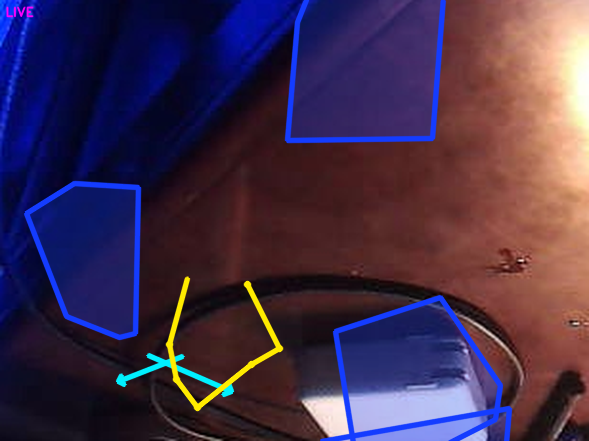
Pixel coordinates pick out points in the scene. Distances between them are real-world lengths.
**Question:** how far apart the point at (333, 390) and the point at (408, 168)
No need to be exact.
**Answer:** 14 centimeters

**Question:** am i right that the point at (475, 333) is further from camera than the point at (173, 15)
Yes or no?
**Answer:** no

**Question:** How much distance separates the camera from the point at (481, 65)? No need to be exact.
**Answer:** 26 centimeters

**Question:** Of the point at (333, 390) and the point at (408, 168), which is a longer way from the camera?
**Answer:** the point at (333, 390)

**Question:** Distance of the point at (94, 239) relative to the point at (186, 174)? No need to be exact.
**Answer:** 7 centimeters

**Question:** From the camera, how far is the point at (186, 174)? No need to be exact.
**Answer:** 32 centimeters

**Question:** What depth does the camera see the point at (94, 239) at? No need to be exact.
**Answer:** 37 centimeters

